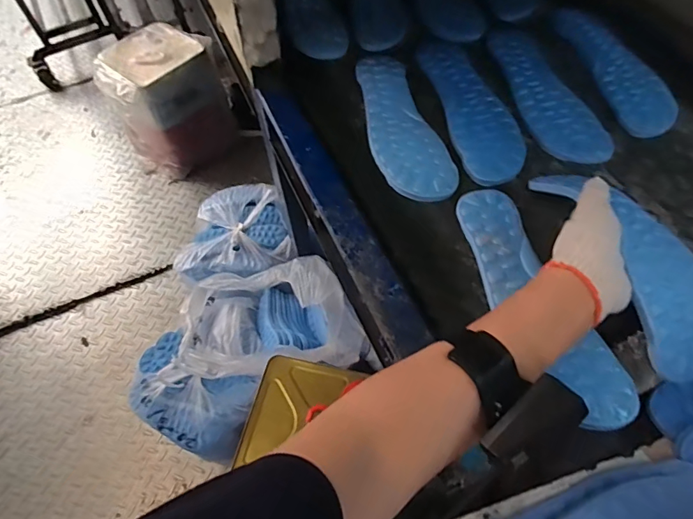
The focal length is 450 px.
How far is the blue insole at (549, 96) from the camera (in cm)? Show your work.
Endpoints: (490, 33), (601, 163)
Physical size ~ 23.1 cm
Size in pixels = sqrt((601 - 490)**2 + (163 - 33)**2) = 171 px
Distance = focal length * physical size / size in pixels = 450 * 23.1 / 171 = 60.8 cm
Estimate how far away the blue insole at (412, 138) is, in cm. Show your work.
Endpoints: (362, 59), (435, 201)
Physical size ~ 20.8 cm
Size in pixels = sqrt((435 - 362)**2 + (201 - 59)**2) = 160 px
Distance = focal length * physical size / size in pixels = 450 * 20.8 / 160 = 58.5 cm
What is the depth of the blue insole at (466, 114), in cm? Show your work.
Endpoints: (436, 42), (504, 183)
Physical size ~ 20.8 cm
Size in pixels = sqrt((504 - 436)**2 + (183 - 42)**2) = 157 px
Distance = focal length * physical size / size in pixels = 450 * 20.8 / 157 = 59.6 cm
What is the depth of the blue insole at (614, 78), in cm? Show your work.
Endpoints: (571, 9), (659, 136)
Physical size ~ 21.4 cm
Size in pixels = sqrt((659 - 571)**2 + (136 - 9)**2) = 155 px
Distance = focal length * physical size / size in pixels = 450 * 21.4 / 155 = 62.1 cm
